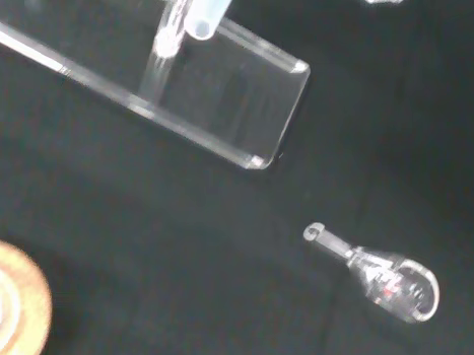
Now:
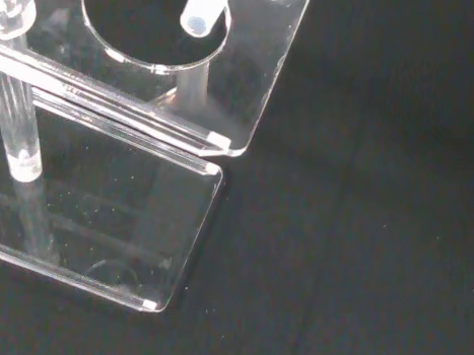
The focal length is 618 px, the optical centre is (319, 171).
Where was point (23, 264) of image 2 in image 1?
[161, 120]
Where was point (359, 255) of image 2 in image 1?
[411, 148]
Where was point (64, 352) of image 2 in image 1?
[195, 187]
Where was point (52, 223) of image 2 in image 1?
[183, 92]
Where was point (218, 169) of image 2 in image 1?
[306, 67]
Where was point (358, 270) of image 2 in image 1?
[410, 160]
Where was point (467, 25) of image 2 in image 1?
out of view
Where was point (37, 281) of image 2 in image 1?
[173, 133]
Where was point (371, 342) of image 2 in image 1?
[419, 213]
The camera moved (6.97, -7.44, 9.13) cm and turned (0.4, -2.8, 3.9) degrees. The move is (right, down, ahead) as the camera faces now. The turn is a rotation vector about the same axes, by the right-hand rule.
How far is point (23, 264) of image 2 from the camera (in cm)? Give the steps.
Same point in image 1: (161, 120)
Lens distortion: small
Without the rotation = (161, 120) rotated by (-0.4, 2.8, -3.9) degrees = (190, 135)
Disparity in x = 190 - 23 = 167 px
Pixels from centre = 190 - 319 = -129 px
Depth = (focal length · move right - pixels from centre · move ahead) / disparity = (618 · 6.97 - (-129) · 9.13) / 167 = (4307.46 - (-1177.77)) / 167 = 5485.23 / 167 = 32.8 cm
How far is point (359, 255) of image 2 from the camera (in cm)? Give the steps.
Same point in image 1: (411, 148)
Lens distortion: small
Without the rotation = (411, 148) rotated by (-0.4, 2.8, -3.9) degrees = (440, 145)
Disparity in y = 145 - 255 = -110 px
Pixels from centre = 145 - 171 = -26 px
Depth = (focal length · move down - pixels from centre · move ahead) / disparity = (618 · (-7.44) - (-26) · 9.13) / (-110) = (-4597.92 - (-237.38)) / (-110) = -4360.54 / (-110) = 39.6 cm
